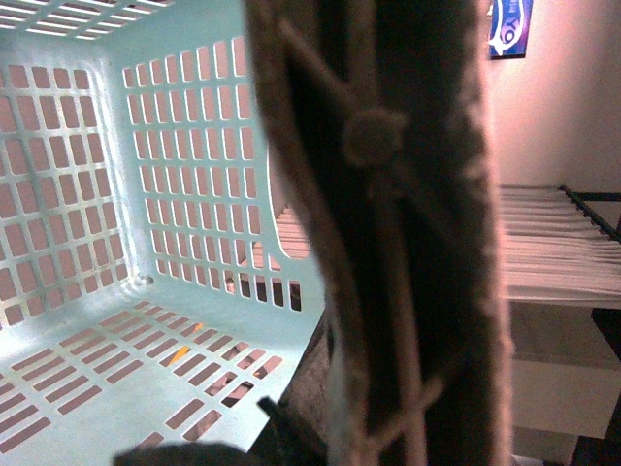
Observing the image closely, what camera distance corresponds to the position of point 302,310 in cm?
28.7

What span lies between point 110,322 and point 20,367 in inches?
2.44

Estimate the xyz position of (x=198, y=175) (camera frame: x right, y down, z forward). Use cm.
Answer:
(-8.5, -4.8, 29.4)

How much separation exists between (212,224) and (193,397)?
0.128 meters

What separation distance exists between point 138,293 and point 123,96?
16.4cm

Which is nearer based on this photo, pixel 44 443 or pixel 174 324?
pixel 44 443

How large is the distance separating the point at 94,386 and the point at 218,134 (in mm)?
187

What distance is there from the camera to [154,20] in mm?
253

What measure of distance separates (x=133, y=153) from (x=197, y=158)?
0.063 meters

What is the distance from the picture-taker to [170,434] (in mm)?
215

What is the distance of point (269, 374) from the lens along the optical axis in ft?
0.814

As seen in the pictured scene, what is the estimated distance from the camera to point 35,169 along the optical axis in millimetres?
264

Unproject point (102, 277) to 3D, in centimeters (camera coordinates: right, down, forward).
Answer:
(-17.4, 3.2, 32.3)

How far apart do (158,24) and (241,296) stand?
0.660 feet

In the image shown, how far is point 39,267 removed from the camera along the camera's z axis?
0.911ft

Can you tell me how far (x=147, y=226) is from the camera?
1.091 feet

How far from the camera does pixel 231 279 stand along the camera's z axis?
31.6cm

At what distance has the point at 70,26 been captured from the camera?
0.818 feet

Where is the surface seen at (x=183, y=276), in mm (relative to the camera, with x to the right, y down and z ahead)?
(-109, 32, 334)
